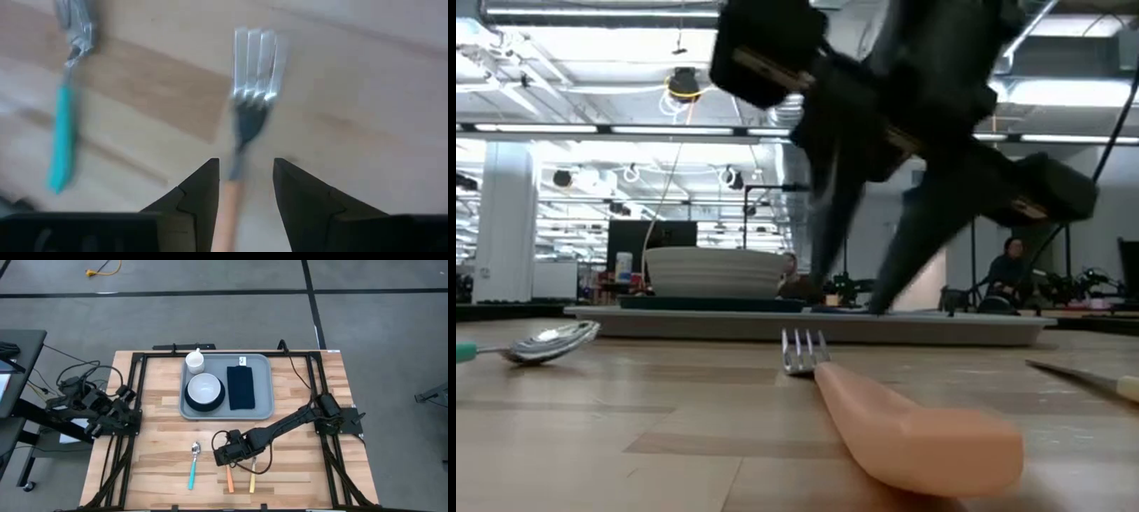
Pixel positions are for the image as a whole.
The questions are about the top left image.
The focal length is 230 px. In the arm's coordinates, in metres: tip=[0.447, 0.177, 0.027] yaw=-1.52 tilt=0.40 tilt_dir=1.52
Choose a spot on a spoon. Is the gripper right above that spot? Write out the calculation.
Spoon: pixel (63, 133)
Going straight down, the gripper lands at: (265, 139)
Gap right in the picture ≈ -0.171 m
Gap up in the picture ≈ -0.014 m, after correcting for the viewing angle (in raw pixels, the point is above the landing spot)
Picture right, in the arm's axes = (cos(yaw), sin(yaw)) = (cos(-1.52), sin(-1.52)) = (0.051, -0.999)
Picture up, in the arm's axes = (-sin(yaw), cos(yaw)) = (0.999, 0.051)
Move = gap right × picture right + gap up × picture up = -0.171 × (0.051, -0.999) + (-0.014) × (0.999, 0.051) = (-0.023, 0.170) m
New position = tip + move = (0.447, 0.177) + (-0.023, 0.170) = (0.424, 0.347) m
Length of the move = √((-0.023)² + 0.170²) = 0.172 m
Lined up (within 0.02 m)? 0.172 ≥ 0.02, so no
